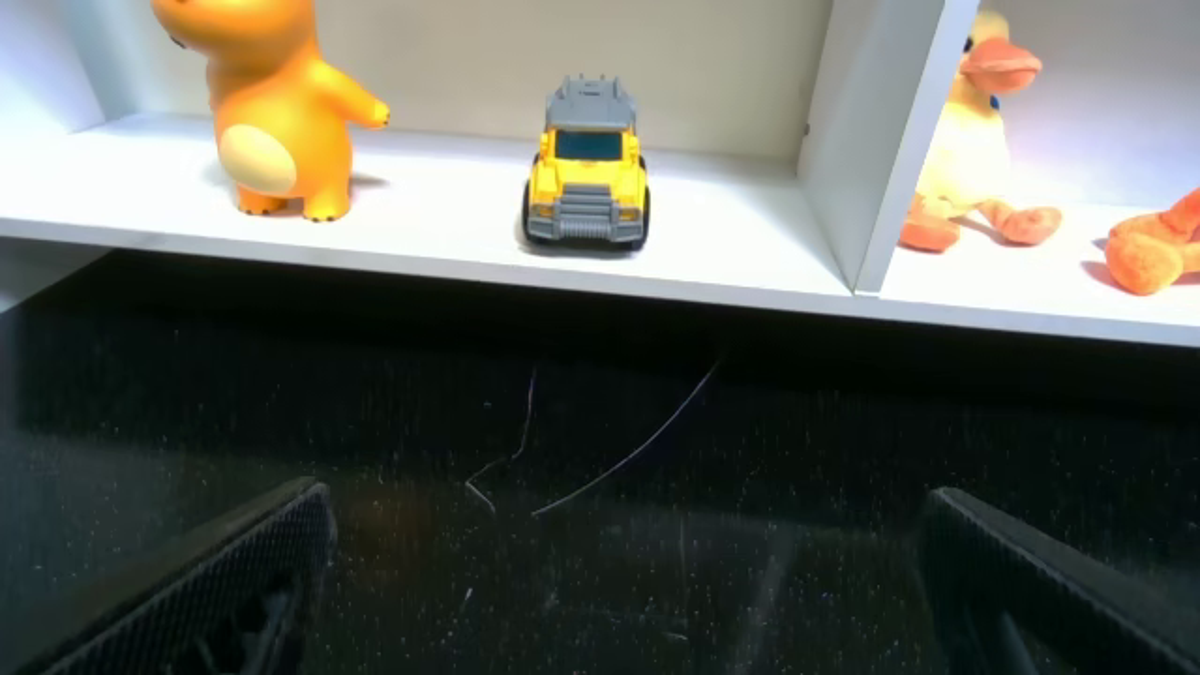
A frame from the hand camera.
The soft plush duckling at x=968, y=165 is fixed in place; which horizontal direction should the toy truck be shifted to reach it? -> Right
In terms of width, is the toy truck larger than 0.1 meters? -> No
